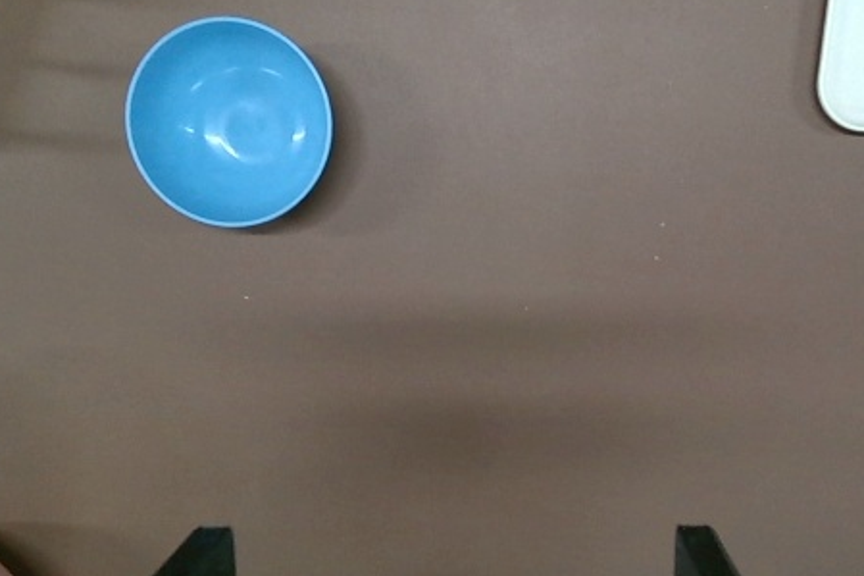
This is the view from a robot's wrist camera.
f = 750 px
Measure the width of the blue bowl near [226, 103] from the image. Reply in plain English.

About 5.3 inches.

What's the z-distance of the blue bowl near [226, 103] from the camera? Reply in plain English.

Estimated at 20.7 inches.

